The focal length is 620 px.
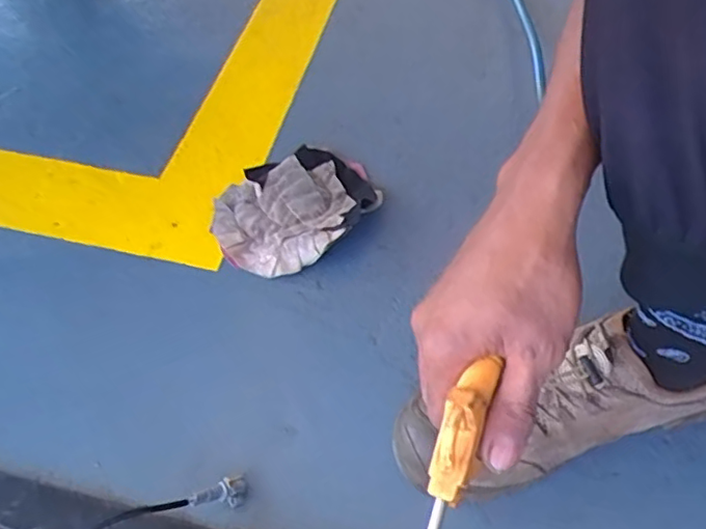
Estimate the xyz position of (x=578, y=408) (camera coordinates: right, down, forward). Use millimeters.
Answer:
(166, 106, 459)

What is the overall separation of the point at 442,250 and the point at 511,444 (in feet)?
1.180

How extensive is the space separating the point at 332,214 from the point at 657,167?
14.76 inches

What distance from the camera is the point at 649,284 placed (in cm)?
38.7

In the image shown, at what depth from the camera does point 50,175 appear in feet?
2.299

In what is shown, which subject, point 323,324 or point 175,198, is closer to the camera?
point 323,324

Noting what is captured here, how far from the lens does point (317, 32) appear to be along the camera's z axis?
0.880m

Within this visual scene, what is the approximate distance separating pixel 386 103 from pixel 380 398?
0.396 metres

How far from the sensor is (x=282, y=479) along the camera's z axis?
1.683 ft

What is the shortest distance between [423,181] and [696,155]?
0.445 m

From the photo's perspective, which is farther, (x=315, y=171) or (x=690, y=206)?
(x=315, y=171)

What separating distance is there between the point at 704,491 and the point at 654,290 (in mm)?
226

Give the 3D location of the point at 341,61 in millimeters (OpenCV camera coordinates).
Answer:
(-16, -278, 852)

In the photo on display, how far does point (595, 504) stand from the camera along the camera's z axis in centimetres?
49.4

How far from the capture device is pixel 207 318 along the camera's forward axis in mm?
601

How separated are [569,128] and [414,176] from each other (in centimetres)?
38.7

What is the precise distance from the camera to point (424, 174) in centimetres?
72.7

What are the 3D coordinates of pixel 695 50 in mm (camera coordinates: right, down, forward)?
(133, -83, 242)

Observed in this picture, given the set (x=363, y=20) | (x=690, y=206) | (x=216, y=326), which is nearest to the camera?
(x=690, y=206)

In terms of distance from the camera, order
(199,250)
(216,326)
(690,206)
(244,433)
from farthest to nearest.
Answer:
(199,250)
(216,326)
(244,433)
(690,206)

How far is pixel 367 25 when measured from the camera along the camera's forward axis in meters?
0.899

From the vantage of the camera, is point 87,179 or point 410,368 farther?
point 87,179

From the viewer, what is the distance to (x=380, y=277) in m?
0.628
